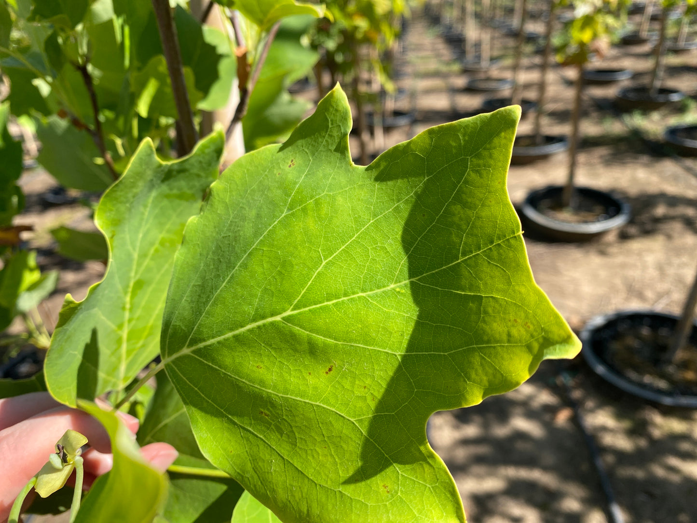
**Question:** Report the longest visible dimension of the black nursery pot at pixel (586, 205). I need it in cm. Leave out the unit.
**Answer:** 42

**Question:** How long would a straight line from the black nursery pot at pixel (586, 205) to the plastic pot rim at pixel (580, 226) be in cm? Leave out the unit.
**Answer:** 28

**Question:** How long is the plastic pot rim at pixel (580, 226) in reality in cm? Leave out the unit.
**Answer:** 40

